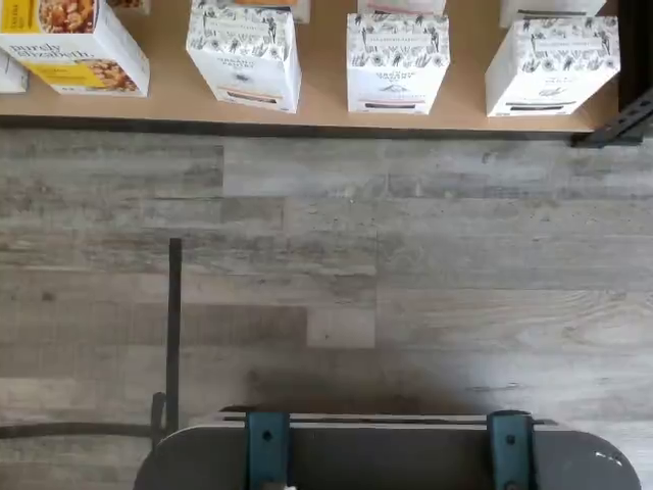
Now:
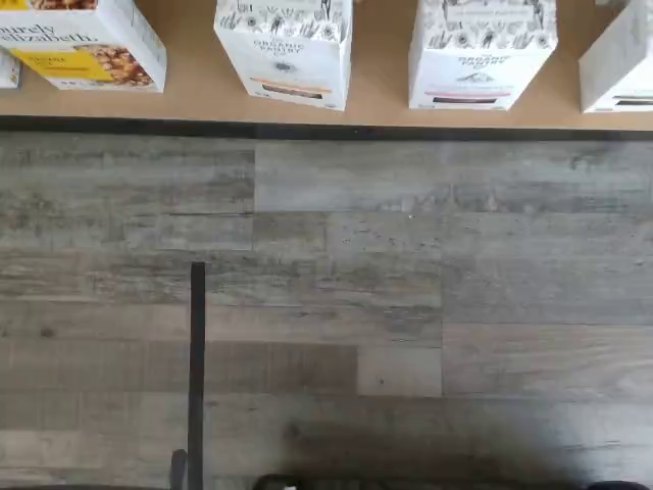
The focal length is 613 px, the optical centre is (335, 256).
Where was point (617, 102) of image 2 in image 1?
[510, 108]
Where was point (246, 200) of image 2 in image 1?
[216, 187]
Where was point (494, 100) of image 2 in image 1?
[413, 106]
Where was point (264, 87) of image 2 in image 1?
[229, 93]
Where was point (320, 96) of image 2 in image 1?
[274, 101]
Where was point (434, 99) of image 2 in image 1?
[365, 105]
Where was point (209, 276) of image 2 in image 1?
[185, 250]
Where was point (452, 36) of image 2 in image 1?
[369, 57]
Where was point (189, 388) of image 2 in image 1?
[167, 342]
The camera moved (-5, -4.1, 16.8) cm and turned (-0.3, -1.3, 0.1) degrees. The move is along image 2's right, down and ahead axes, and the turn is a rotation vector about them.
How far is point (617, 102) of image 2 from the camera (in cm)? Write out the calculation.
In image 1: (510, 108)
Lens distortion: small
Without the rotation = (510, 108) rotated by (0.3, 1.3, -0.1) degrees = (525, 103)
Parallax in x = 525 − 617 = -92 px
Pixels from centre = 525 − 335 = 190 px
Depth = (focal length × move right − pixels from centre × move ahead) / parallax = (613 × (-5) − 190 × 16.8) / (-92) = (-3065 − 3192) / (-92) = -6257 / (-92) = 68.0 cm
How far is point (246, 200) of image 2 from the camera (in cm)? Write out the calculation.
In image 1: (216, 187)
Lens distortion: small
Without the rotation = (216, 187) rotated by (0.3, 1.3, -0.1) degrees = (230, 184)
Parallax in x = 230 − 246 = -16 px
Pixels from centre = 230 − 335 = -105 px
Depth = (focal length × move right − pixels from centre × move ahead) / parallax = (613 × (-5) − (-105) × 16.8) / (-16) = (-3065 − (-1764)) / (-16) = -1301 / (-16) = 81.3 cm
